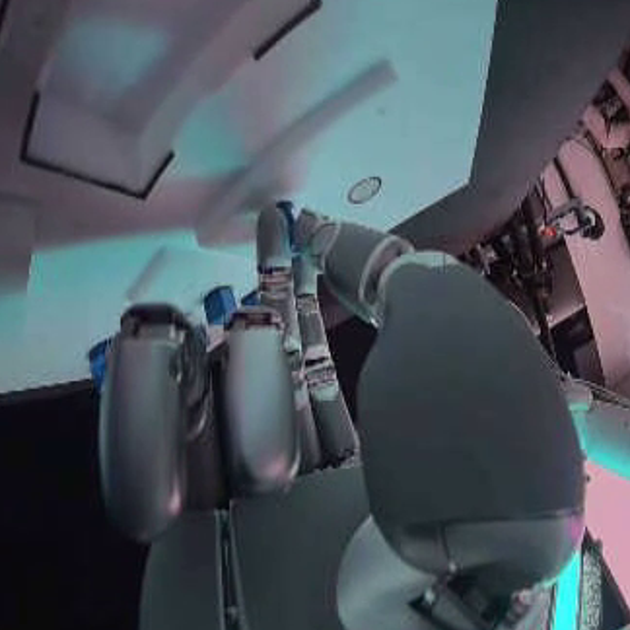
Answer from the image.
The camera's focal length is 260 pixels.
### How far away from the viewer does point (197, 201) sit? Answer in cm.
11.2 centimeters

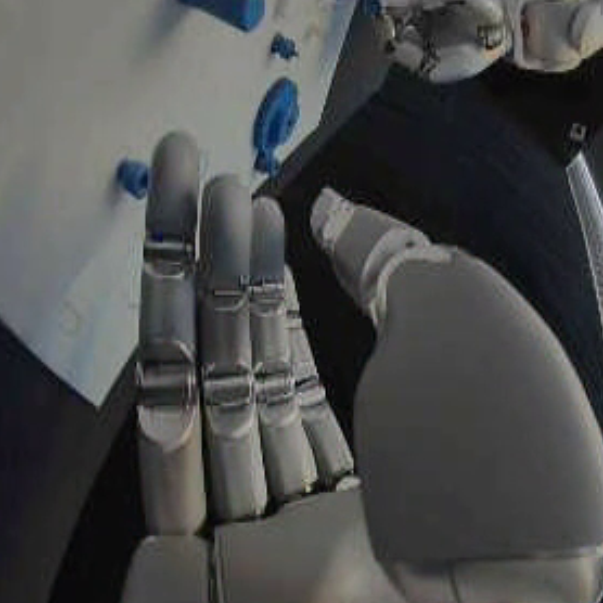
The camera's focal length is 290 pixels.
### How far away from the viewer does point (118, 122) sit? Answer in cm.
11.8 centimeters

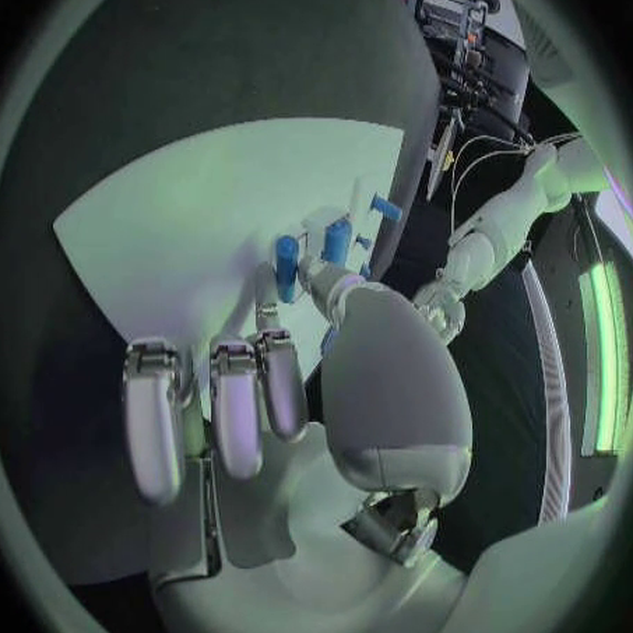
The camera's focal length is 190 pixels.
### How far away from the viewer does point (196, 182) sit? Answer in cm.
7.0 centimeters

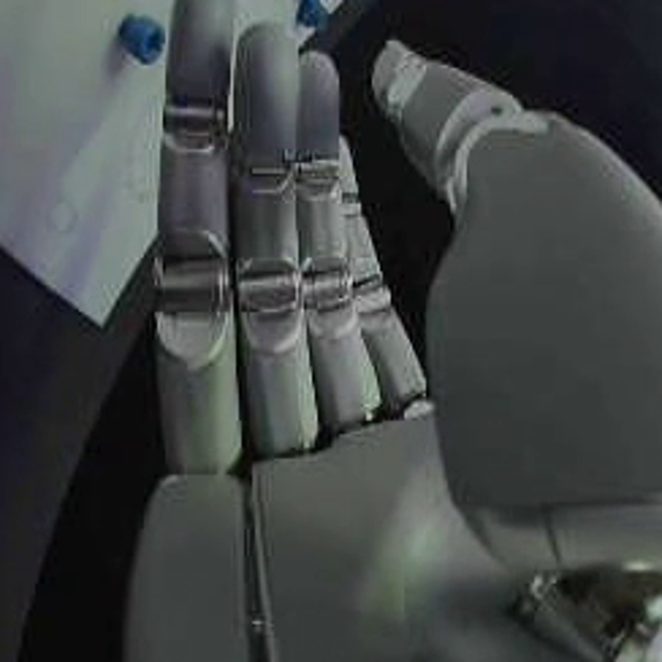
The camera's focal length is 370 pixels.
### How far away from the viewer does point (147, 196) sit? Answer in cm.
21.3 centimeters

